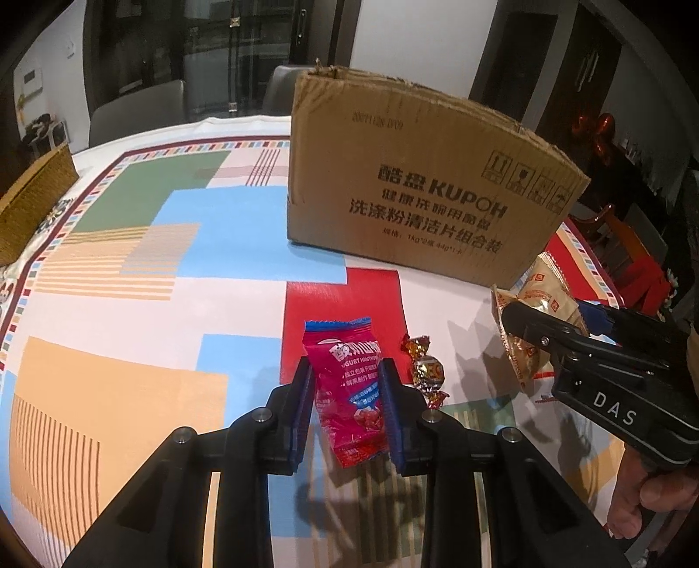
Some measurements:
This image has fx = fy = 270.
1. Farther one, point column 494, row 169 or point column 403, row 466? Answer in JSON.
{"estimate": "point column 494, row 169"}
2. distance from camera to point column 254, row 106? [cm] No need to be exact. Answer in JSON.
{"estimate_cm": 111}
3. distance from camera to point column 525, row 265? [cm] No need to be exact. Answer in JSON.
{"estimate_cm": 21}
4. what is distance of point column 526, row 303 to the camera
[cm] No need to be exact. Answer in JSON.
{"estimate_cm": 14}
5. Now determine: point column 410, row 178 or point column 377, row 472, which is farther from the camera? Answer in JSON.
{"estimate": "point column 410, row 178"}
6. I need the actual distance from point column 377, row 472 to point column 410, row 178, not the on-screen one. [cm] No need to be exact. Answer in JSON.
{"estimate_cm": 20}
